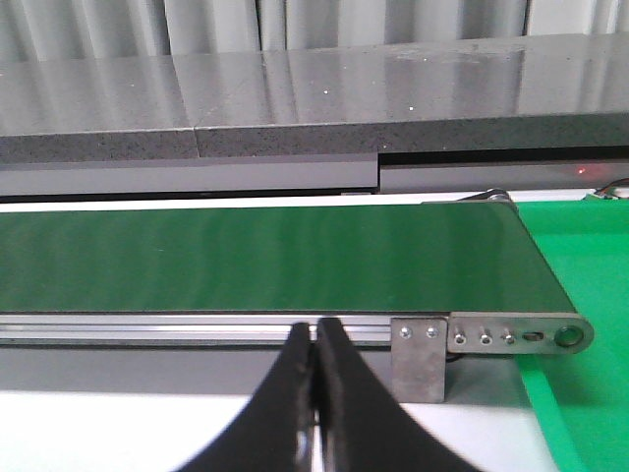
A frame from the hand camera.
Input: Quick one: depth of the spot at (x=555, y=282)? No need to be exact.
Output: 12 inches
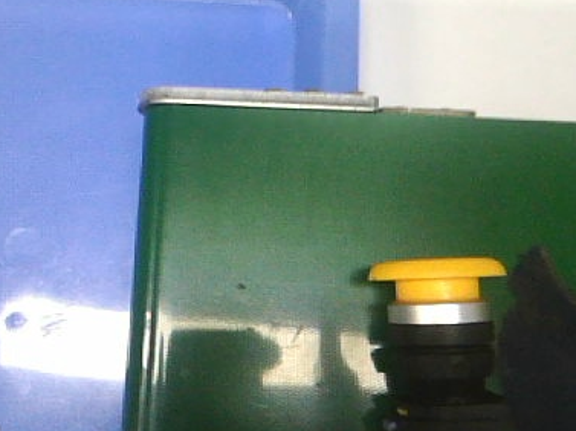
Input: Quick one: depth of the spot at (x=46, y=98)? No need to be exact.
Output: 12 inches
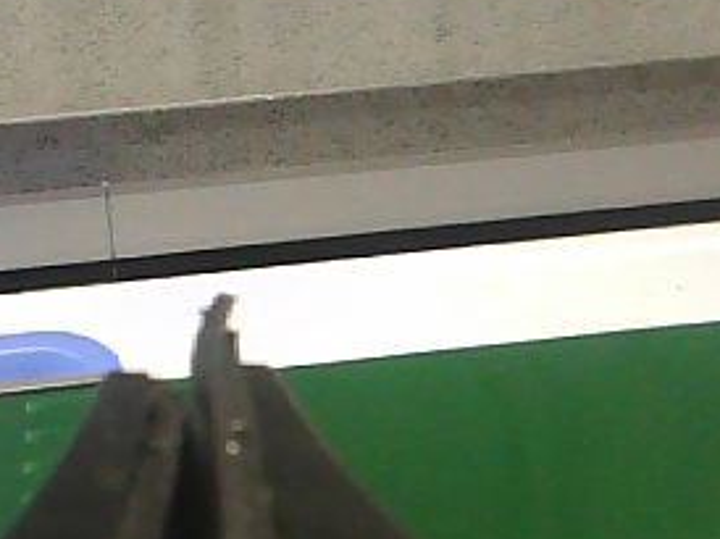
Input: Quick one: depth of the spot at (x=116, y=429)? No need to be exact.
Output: 4 inches
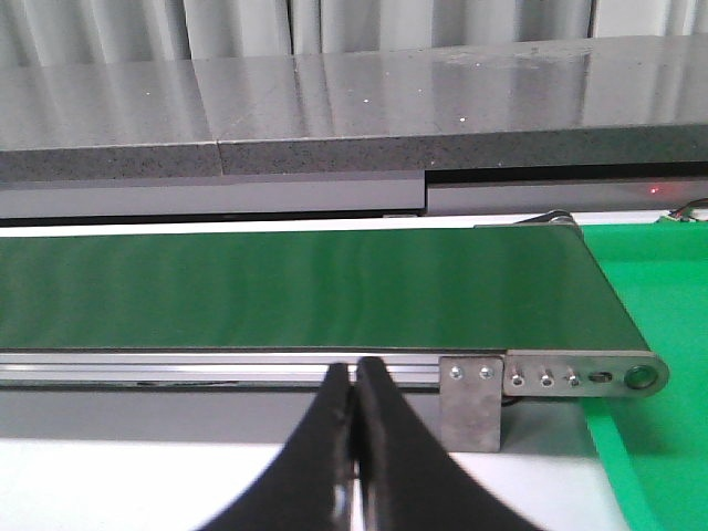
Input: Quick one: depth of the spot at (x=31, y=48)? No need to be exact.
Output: 50 inches
